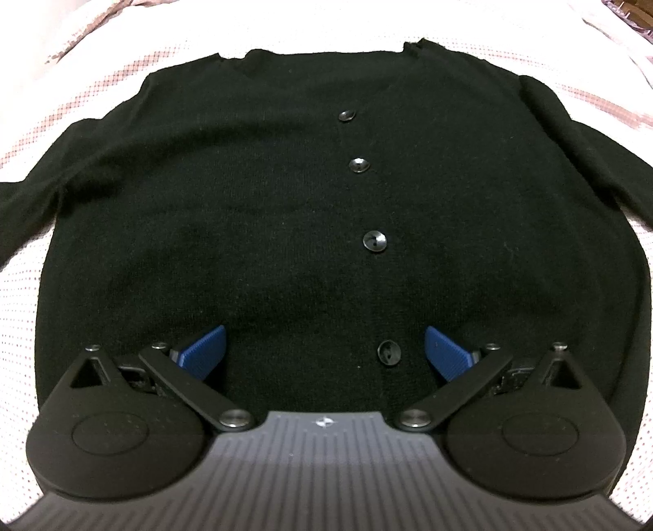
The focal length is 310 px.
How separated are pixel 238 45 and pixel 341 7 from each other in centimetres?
19.9

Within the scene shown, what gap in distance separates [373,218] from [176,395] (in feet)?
0.416

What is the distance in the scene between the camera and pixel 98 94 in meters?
0.274

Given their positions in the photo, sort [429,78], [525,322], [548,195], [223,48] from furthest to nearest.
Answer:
[223,48] → [429,78] → [548,195] → [525,322]

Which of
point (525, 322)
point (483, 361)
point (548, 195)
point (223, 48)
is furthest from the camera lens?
point (223, 48)

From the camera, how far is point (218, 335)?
0.408ft

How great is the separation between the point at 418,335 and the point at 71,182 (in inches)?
10.30

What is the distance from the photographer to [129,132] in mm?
204

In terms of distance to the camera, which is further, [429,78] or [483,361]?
[429,78]

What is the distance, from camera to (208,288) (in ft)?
0.474

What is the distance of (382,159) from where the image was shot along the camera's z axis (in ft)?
0.601

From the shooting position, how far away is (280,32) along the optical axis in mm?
316

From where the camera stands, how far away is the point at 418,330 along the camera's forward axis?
5.19 inches

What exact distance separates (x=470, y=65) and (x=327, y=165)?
0.770ft

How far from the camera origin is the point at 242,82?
24.3 cm

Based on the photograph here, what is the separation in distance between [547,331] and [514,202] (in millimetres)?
83

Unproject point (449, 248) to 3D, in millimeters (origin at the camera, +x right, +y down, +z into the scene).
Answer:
(64, -6, 151)

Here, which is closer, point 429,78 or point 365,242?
point 365,242

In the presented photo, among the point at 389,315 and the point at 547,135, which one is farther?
the point at 547,135

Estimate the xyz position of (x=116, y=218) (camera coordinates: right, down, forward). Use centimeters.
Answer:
(-14.0, -2.8, 16.9)

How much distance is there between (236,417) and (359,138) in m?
0.182

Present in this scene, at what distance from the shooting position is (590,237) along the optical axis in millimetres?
153

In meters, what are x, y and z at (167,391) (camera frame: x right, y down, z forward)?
(-0.045, 0.038, 0.074)
